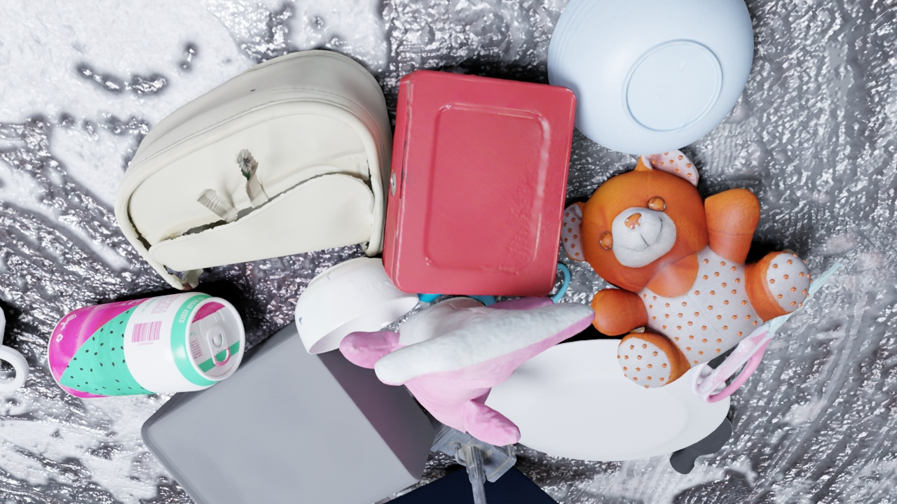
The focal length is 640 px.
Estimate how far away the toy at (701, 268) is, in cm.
52.7
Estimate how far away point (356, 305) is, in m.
0.523
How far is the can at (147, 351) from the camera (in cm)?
59.6
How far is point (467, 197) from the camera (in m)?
0.438
